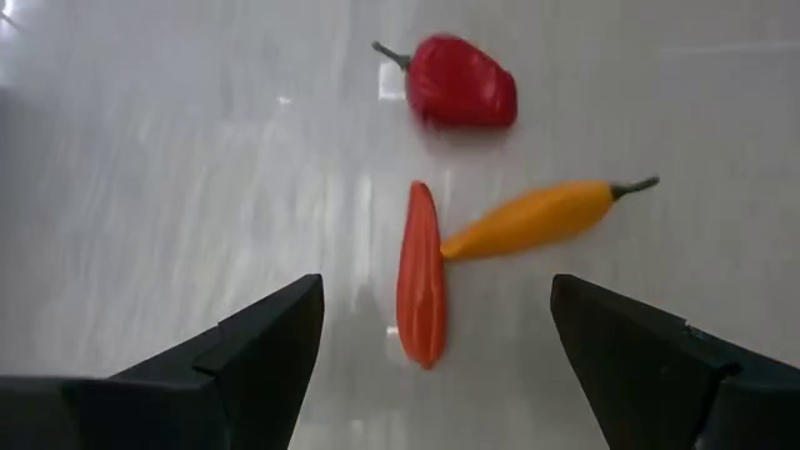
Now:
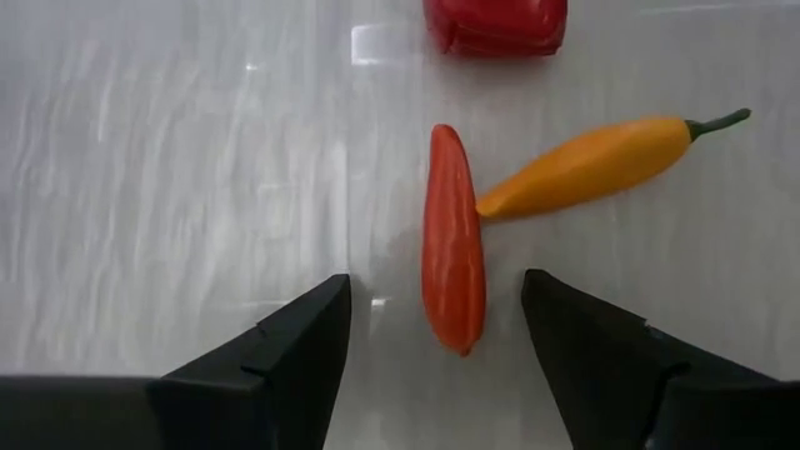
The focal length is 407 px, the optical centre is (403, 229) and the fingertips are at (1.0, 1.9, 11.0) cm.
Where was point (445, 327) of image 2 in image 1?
[414, 345]
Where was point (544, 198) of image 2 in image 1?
[495, 244]
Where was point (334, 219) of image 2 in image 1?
[331, 255]
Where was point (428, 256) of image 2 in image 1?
[401, 288]
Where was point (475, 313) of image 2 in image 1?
[437, 334]
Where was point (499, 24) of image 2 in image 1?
[462, 108]
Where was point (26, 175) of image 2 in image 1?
[94, 214]
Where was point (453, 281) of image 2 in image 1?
[420, 309]
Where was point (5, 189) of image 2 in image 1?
[79, 224]
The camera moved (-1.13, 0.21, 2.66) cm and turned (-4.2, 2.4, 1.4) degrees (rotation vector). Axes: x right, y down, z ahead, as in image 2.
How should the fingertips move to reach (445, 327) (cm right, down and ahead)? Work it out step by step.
Match in image 1: (414, 345)
Lens distortion: small
With the camera's turn undone = (414, 345) rotated by (4.2, -2.4, -1.4) degrees = (399, 313)
Disparity in x = 399 - 445 = -46 px
Pixels from centre = 399 - 403 = -4 px
Depth = (focal length * move right - pixels from centre * move ahead) / disparity = (407 * (-1.13) - (-4) * 2.66) / (-46) = (-459.91 - (-10.64)) / (-46) = -449.27 / (-46) = 9.8 cm
Right of the camera = (x - centre x) * depth / focal length = (445 - 403) * 9.8 / 407 = 1.0 cm
Down from the camera = (y - centre y) * depth / focal length = (327 - 229) * 9.8 / 407 = 2.4 cm
From the fingertips = (right, down, depth) - fingertips = (1.0, 2.4, 9.8) - (1.0, 1.9, 11.0) = (0.0, 0.5, -1.2) cm
Would the fingertips close on that exact spot? yes
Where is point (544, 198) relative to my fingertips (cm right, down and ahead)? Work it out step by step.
Match in image 1: (495, 244)
Lens distortion: small
With the camera's turn undone = (495, 244) rotated by (4.2, -2.4, -1.4) degrees = (477, 212)
Disparity in x = 477 - 544 = -67 px
Pixels from centre = 477 - 403 = 74 px
Depth = (focal length * move right - pixels from centre * move ahead) / disparity = (407 * (-1.13) - 74 * 2.66) / (-67) = (-459.91 - 196.84) / (-67) = -656.75 / (-67) = 9.8 cm
Right of the camera = (x - centre x) * depth / focal length = (544 - 403) * 9.8 / 407 = 3.4 cm
Down from the camera = (y - centre y) * depth / focal length = (198 - 229) * 9.8 / 407 = -0.7 cm
From the fingertips = (right, down, depth) - fingertips = (3.4, -0.7, 9.8) - (1.0, 1.9, 11.0) = (2.4, -2.6, -1.2) cm
Would the fingertips close on that exact spot? no
